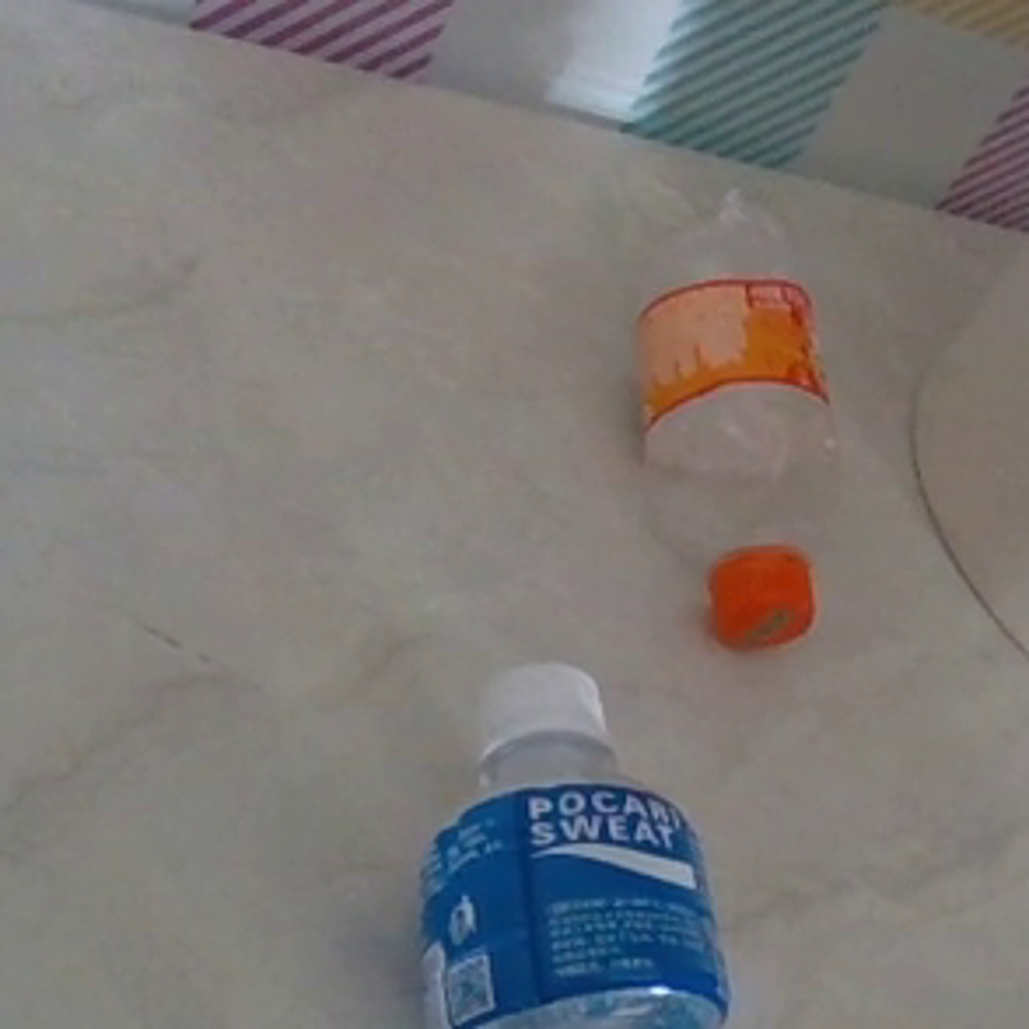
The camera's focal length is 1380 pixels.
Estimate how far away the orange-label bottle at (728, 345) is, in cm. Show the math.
Real span ≈ 5.4 cm
Edge pixels: (643, 358), (813, 334)
Span in the image = sqrt((813 - 643)^2 + (358 - 334)^2) = 172 px
Distance from the camera = focal length * real span / span in the image = 1380 * 5.4 / 172 = 43.3 cm
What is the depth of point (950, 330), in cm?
58.5
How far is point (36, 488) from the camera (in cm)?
34.1
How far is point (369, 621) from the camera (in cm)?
36.4
